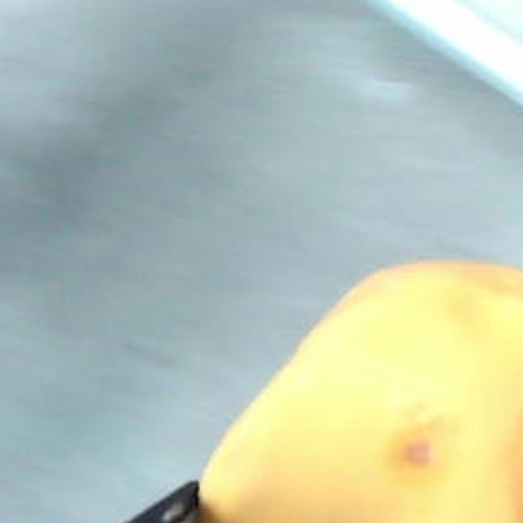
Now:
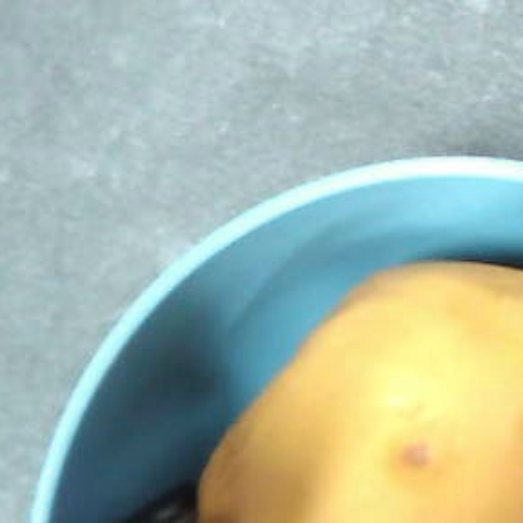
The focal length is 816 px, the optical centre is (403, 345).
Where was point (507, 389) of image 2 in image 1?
moved
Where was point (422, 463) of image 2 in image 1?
moved
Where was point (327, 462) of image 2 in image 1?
moved
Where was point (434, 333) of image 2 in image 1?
moved
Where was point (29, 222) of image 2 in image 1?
out of view
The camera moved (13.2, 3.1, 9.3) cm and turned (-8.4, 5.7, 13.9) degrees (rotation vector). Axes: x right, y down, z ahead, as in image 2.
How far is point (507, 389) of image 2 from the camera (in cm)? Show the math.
Same point in image 1: it moved, so can't triangulate
Depth ~ 10.6 cm
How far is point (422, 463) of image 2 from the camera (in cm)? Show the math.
Same point in image 1: it moved, so can't triangulate
Depth ~ 9.9 cm
